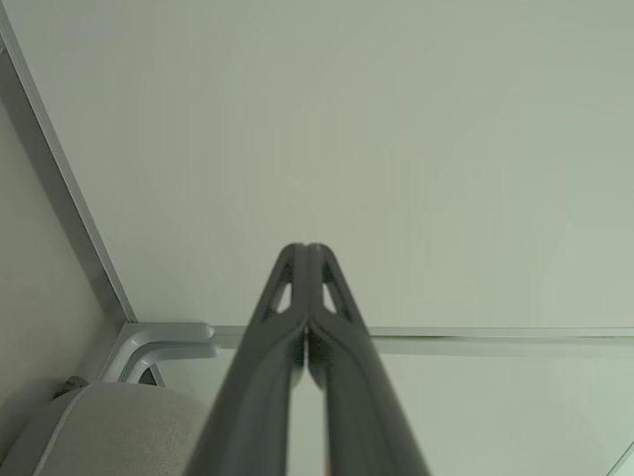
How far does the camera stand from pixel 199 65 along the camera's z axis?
0.603 metres

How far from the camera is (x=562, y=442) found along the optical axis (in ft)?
3.412

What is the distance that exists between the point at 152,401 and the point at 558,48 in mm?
784

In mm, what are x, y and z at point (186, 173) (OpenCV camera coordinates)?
(-209, -104, 691)

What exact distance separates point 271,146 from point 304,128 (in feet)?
0.189

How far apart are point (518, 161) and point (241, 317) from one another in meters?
0.566

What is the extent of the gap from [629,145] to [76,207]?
867 millimetres

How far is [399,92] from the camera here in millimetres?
619

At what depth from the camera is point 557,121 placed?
2.041 ft

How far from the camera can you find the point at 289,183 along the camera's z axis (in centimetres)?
70.2

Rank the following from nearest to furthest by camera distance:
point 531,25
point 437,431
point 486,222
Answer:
point 531,25 → point 486,222 → point 437,431

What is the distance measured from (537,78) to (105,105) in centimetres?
60.5

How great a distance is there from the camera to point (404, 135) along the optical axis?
0.653 m

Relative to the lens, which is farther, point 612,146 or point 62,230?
point 62,230

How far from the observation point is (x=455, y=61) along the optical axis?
0.589m

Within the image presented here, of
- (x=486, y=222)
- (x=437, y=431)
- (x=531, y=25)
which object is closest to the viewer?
(x=531, y=25)

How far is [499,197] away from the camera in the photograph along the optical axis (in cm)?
69.6

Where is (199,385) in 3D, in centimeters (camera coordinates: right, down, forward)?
(-27.3, 34.4, 97.4)

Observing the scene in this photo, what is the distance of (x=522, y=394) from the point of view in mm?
954

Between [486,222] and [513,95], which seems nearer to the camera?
[513,95]

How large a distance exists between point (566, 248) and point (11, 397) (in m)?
0.942

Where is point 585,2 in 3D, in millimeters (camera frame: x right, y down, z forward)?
(324, -284, 540)

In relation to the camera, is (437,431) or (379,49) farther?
(437,431)
